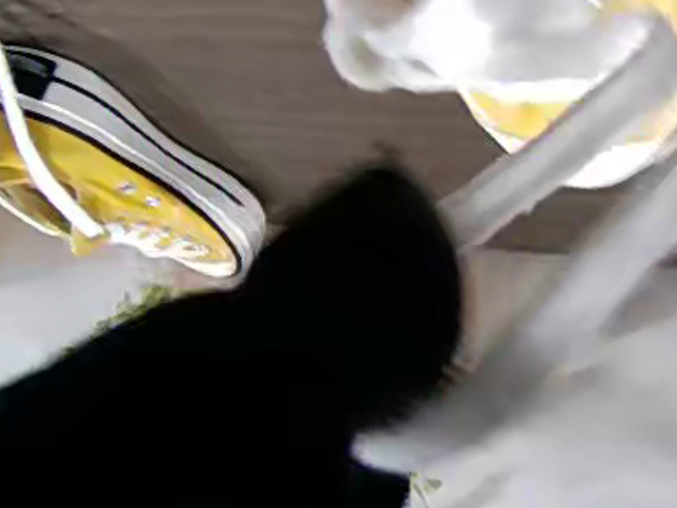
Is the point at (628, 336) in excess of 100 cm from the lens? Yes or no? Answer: No
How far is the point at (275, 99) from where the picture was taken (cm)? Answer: The camera is 43.8 cm from the point at (275, 99).
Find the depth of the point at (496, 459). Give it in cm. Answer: The point at (496, 459) sits about 56.1 cm away.
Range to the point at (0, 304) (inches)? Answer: It's about 29.3 in away.
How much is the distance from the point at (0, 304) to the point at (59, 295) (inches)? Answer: My estimate is 1.9 in.
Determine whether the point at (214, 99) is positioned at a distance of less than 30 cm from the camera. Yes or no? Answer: No
